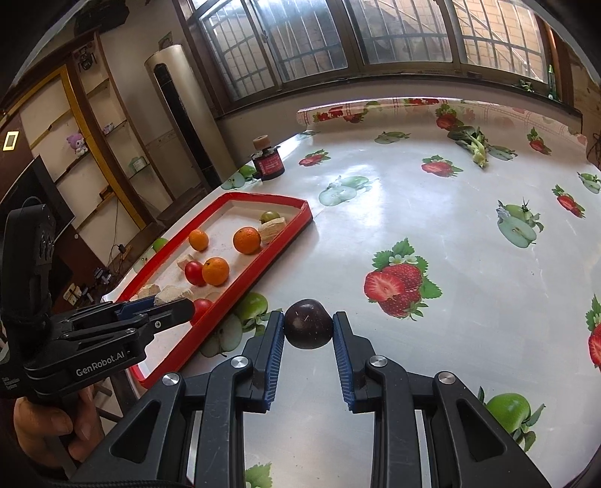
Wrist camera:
**Question:** What's the length of the vector from the tablecloth at pixel (432, 233) to the spot at pixel (212, 155) (millimeters)? Digits only.
**Answer:** 2001

**Question:** how far behind the spot at pixel (292, 182), depth-wise, is the spot at pixel (208, 82) (millimeters)? Digits only.
**Answer:** 1080

**Question:** Pick the farther one: the dark plum at pixel (309, 329) or the tablecloth at pixel (432, 233).
**Answer:** tablecloth

**Question:** Need depth of the spot at pixel (284, 305) from the camera. I need it in millimeters. Digits only.
**Answer:** 229

**Question:** The spot at pixel (278, 187) — depth (millimeters)? Digits only.
**Answer:** 429

